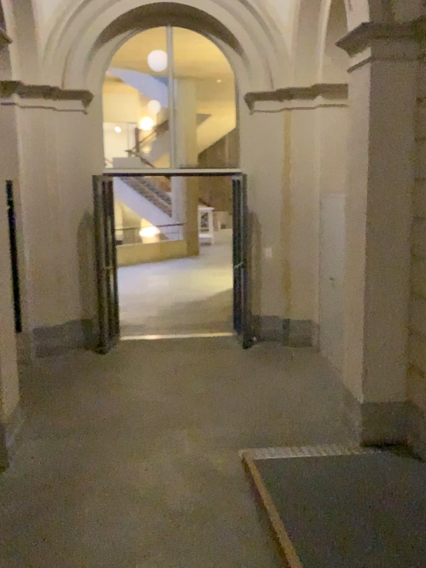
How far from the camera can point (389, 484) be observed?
15.0 feet

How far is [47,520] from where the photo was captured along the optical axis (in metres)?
4.31

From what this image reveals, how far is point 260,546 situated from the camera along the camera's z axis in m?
3.99

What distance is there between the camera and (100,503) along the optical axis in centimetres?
453

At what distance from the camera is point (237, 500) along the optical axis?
4569 mm
